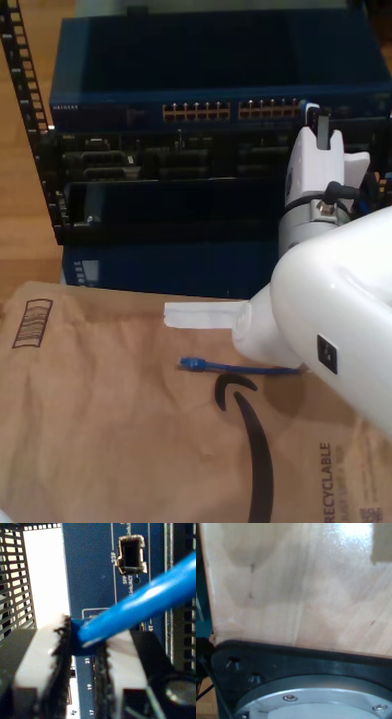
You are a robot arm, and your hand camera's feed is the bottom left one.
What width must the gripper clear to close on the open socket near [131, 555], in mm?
11 mm
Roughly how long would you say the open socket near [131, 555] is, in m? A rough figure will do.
0.02 m
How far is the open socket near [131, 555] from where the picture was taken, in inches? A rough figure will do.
4 in
